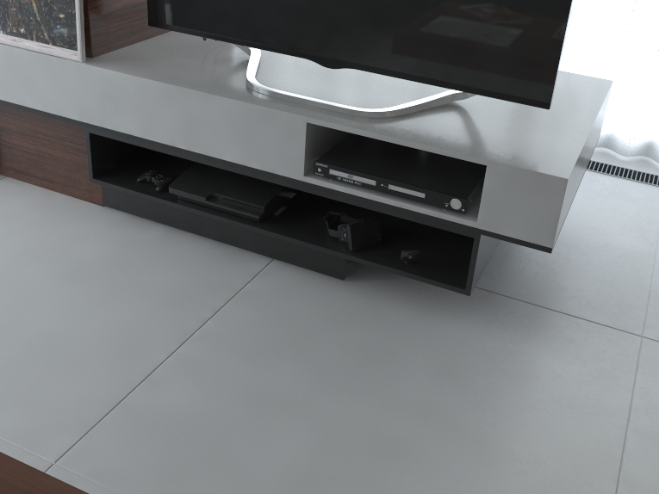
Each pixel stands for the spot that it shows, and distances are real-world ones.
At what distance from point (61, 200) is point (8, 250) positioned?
1.07ft

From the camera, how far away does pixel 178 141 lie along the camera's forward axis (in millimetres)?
2187

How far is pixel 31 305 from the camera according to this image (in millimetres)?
2036

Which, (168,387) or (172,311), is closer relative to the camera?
(168,387)

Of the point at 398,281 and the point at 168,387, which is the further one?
the point at 398,281

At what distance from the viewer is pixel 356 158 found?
2049 mm

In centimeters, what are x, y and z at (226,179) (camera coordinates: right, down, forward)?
(-31, -21, 231)

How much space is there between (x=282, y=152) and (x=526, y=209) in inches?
26.2

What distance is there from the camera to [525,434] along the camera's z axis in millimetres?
1738

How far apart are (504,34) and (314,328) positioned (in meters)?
0.90

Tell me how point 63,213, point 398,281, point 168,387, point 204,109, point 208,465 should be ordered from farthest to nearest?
point 63,213
point 398,281
point 204,109
point 168,387
point 208,465

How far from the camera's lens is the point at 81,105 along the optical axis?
229cm

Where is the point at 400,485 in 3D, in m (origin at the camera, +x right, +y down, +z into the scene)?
(0.15, 0.49, 1.59)

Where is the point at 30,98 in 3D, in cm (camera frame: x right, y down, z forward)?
(-93, -46, 237)

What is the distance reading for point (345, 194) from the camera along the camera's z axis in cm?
202

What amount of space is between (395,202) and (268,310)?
457 millimetres

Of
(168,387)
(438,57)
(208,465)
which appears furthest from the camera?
(438,57)

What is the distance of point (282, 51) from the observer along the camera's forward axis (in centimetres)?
214

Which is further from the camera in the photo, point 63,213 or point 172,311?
point 63,213

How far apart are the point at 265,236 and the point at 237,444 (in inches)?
30.0

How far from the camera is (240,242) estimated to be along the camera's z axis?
7.64 feet

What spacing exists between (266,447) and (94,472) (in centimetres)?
35

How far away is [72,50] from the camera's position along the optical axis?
2225mm
